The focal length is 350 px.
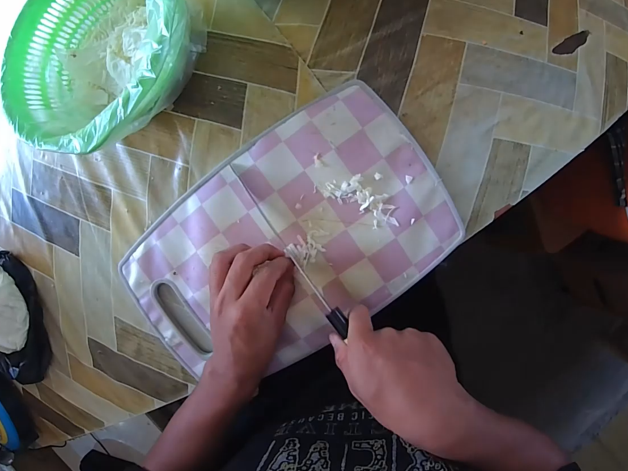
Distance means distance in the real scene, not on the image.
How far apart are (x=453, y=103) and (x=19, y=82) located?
484 mm

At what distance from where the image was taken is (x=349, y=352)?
11.49 inches

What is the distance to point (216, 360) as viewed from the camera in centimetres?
33.2

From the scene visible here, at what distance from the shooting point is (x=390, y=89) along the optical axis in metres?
0.342

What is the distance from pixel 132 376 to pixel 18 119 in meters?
0.356

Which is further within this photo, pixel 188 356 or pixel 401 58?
pixel 188 356

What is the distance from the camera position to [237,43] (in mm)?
338

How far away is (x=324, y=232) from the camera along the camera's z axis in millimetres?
356

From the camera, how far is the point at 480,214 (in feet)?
1.171

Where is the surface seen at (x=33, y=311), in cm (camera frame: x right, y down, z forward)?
(-41.5, 12.0, 38.8)

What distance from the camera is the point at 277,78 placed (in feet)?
1.126

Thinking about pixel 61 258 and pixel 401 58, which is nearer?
pixel 401 58

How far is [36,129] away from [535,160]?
54.2 cm

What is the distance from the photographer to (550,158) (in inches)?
13.49

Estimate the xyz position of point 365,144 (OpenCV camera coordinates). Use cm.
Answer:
(5.1, -8.9, 33.4)

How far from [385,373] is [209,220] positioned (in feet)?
0.758

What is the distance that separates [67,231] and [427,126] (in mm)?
465

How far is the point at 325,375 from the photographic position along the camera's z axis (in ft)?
1.219

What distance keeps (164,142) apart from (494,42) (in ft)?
1.324

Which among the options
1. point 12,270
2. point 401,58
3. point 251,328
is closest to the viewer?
point 251,328

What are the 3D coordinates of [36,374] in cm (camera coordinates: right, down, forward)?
(-45.3, 23.8, 40.4)

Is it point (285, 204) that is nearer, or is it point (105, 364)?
point (285, 204)

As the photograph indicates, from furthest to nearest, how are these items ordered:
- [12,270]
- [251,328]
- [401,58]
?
[12,270]
[401,58]
[251,328]
